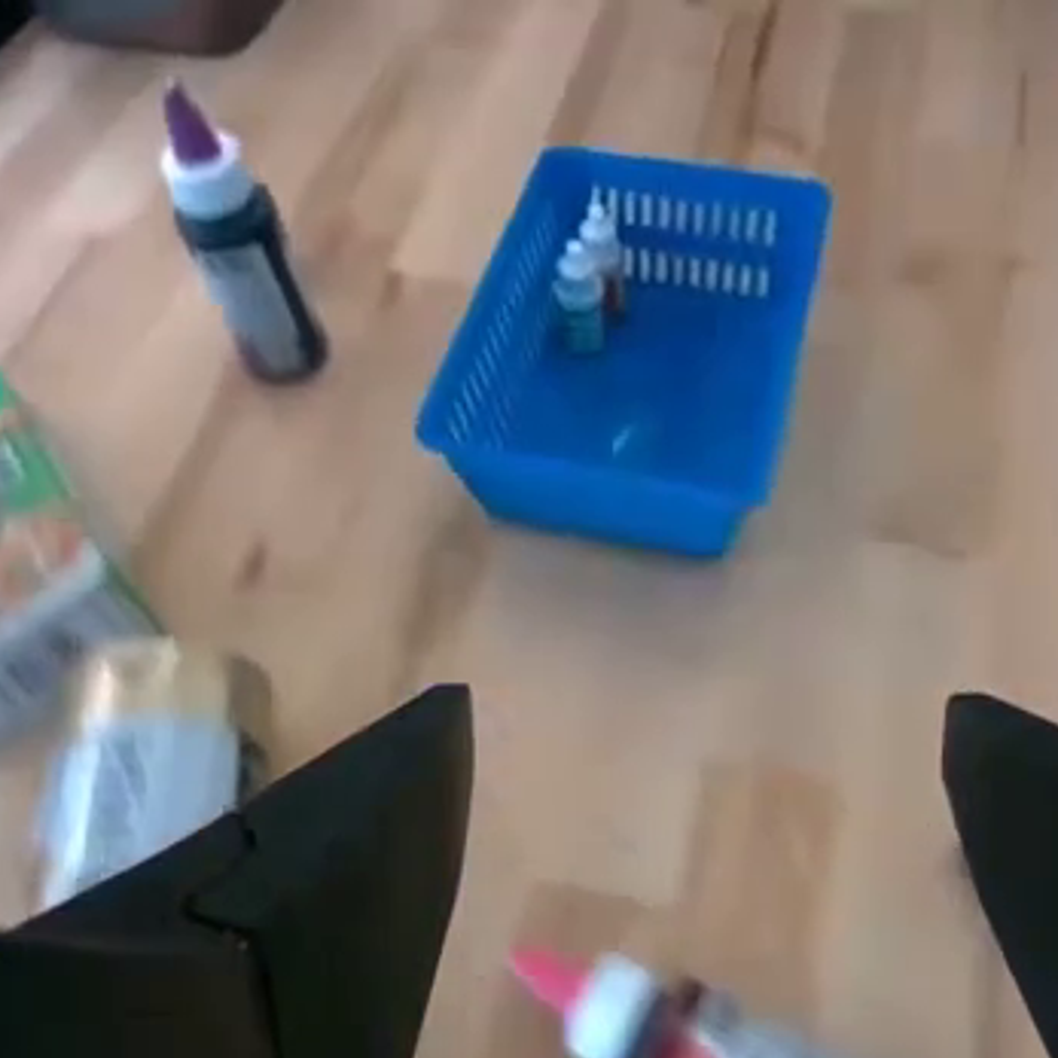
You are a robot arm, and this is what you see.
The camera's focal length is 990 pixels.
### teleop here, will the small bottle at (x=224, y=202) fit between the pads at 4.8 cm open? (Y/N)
Y

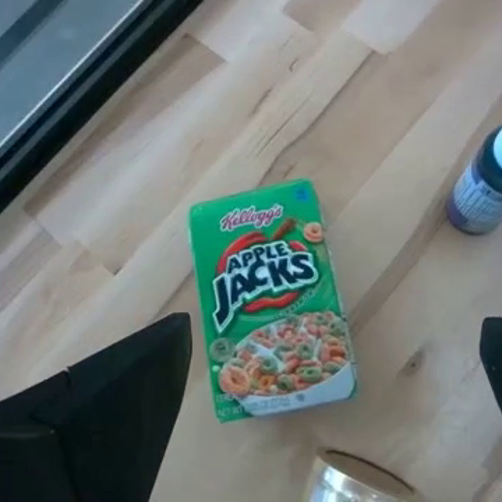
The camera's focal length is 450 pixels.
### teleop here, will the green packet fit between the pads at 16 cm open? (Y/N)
Y

